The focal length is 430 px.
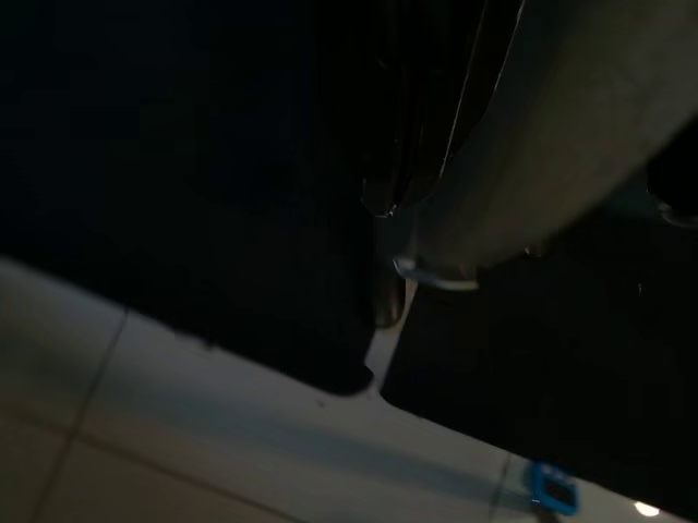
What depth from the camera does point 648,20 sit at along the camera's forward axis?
0.202 ft

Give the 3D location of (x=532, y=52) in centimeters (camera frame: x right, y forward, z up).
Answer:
(2.6, 6.2, 3.2)

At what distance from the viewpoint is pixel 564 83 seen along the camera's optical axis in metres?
0.065

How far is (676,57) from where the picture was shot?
6.4 cm

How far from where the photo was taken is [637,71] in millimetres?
61

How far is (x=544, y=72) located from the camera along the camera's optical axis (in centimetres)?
6.4

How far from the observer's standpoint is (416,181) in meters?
0.085

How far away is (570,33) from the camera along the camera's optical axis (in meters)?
0.059

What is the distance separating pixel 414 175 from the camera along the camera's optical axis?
0.275 ft

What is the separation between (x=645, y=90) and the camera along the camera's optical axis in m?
0.064
